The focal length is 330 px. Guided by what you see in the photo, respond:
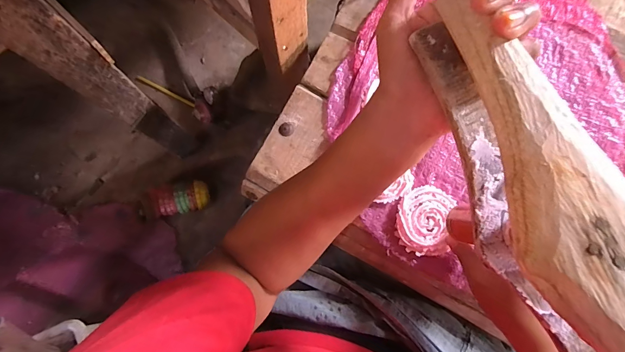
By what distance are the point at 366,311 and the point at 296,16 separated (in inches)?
14.44

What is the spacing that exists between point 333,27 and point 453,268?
33.9 centimetres

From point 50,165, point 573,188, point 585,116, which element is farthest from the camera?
point 50,165

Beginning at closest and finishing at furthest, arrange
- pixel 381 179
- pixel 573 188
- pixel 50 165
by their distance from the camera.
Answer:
pixel 573 188
pixel 381 179
pixel 50 165

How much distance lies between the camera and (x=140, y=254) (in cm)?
68.9

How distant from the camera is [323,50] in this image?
0.435 m

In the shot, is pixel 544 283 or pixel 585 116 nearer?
pixel 544 283

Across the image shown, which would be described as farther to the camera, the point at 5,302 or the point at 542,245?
the point at 5,302

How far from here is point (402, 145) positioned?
251 millimetres

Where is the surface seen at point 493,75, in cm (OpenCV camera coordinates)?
(9.1, -5.1, 16.8)

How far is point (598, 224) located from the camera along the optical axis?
0.511 ft

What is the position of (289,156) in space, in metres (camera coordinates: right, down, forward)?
(-0.028, -0.024, 0.407)

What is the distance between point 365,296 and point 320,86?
0.898 feet

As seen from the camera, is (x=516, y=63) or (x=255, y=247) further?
(x=255, y=247)

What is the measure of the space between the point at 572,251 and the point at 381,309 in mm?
283

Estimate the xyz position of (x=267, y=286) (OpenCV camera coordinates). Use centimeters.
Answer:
(-4.2, 10.5, 31.4)

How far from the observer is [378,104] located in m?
0.246

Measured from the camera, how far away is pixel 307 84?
429 mm

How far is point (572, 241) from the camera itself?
0.156 metres

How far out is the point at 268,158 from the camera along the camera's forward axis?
40.5 centimetres

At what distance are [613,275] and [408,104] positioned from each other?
0.476 feet

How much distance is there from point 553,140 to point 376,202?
0.793 ft

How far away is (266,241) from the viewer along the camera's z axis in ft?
0.956
